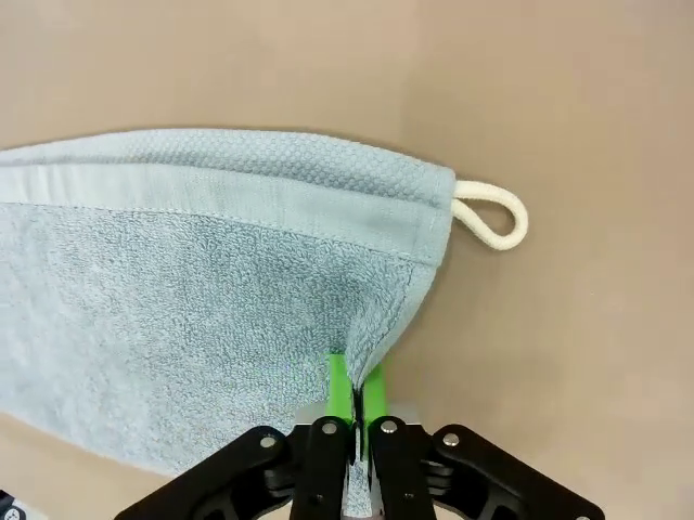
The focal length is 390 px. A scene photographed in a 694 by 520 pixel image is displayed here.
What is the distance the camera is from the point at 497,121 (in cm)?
11.8

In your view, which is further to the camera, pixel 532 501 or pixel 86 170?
pixel 86 170

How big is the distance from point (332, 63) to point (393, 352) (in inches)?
4.34

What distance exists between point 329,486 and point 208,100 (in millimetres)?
125

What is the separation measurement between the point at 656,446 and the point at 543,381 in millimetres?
119

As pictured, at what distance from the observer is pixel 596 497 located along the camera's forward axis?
0.189 meters

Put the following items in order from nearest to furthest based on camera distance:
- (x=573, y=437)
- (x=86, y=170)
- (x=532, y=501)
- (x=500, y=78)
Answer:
(x=532, y=501) → (x=500, y=78) → (x=86, y=170) → (x=573, y=437)

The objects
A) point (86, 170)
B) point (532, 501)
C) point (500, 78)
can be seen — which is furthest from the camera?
point (86, 170)

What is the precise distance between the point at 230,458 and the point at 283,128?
10.2 centimetres

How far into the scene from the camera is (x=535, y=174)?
12.3 cm

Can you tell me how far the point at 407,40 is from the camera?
11.1 centimetres

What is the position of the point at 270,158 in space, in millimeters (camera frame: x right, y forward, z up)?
(-26, 125, 35)

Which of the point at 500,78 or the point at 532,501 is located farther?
the point at 500,78

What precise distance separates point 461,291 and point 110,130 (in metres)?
0.151

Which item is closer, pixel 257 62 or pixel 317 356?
pixel 257 62

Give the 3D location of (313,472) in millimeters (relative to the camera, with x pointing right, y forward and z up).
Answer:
(-8, 82, -48)

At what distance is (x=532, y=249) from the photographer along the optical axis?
0.133m

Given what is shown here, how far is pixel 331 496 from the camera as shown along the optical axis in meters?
0.075

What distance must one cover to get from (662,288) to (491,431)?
10.3 cm

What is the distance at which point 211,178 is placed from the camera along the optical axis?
126 mm

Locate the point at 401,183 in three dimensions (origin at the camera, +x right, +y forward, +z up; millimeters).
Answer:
(17, 123, 26)

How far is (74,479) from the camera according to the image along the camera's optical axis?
9.67 inches

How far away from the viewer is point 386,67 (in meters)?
0.115
